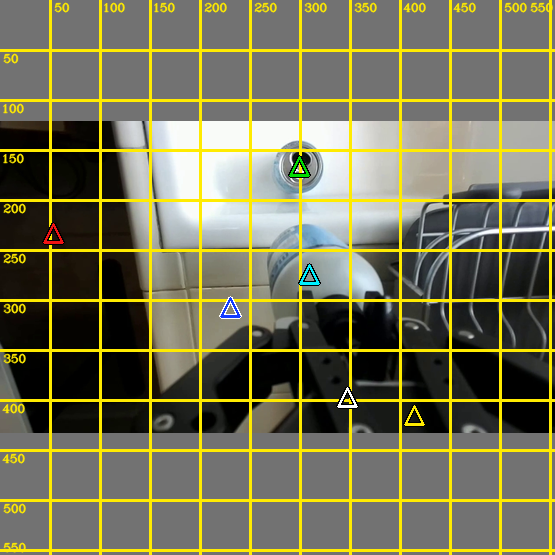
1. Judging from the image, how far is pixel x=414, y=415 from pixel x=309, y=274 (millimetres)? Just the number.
102
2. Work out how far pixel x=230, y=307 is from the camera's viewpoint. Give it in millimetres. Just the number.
381
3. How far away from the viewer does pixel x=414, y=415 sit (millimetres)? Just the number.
84
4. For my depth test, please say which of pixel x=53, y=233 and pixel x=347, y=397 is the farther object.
pixel x=53, y=233
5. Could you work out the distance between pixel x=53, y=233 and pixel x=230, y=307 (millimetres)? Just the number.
1202
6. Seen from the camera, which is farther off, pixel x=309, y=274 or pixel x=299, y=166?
pixel x=299, y=166
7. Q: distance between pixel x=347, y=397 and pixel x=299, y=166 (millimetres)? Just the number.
366
